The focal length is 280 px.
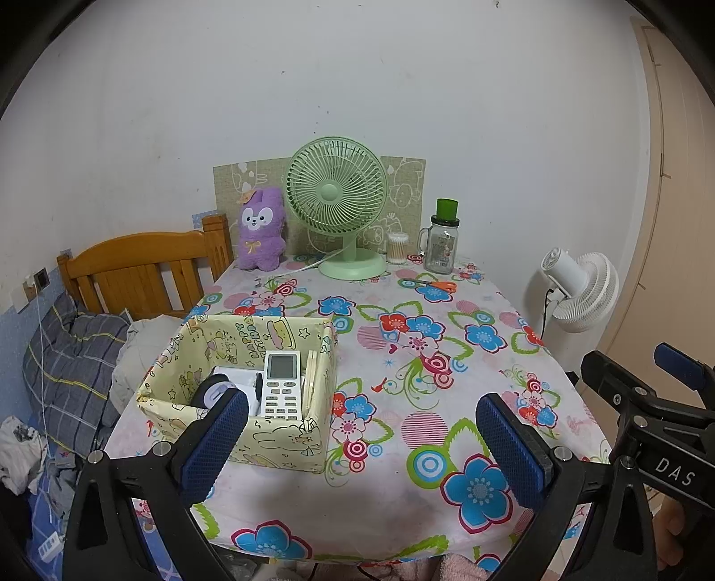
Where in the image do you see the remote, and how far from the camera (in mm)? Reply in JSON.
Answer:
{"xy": [282, 385], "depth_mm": 289}

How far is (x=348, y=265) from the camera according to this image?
0.658 m

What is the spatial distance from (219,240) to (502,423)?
799 millimetres

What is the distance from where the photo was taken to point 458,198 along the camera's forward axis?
0.708 metres

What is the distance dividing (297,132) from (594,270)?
955mm

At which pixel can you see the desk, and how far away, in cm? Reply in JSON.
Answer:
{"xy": [402, 505], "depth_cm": 22.2}

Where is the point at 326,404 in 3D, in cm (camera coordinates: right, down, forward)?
(-3.3, 8.9, 25.5)

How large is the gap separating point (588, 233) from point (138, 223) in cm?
162.5

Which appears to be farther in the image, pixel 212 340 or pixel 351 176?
pixel 351 176

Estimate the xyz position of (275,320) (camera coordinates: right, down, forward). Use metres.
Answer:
(-0.104, 0.010, 0.326)

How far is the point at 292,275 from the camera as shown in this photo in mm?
653

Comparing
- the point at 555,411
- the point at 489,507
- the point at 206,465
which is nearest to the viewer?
the point at 206,465

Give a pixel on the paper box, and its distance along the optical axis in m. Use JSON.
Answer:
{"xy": [286, 440], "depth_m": 0.211}

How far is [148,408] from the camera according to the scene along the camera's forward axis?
195 mm

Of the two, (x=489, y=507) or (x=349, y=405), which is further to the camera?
(x=349, y=405)

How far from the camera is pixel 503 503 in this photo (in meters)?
0.208

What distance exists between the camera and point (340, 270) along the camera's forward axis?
2.116 ft

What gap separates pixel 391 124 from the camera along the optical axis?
1.954 feet

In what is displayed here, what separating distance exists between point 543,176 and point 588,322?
472 millimetres

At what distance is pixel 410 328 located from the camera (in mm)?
480
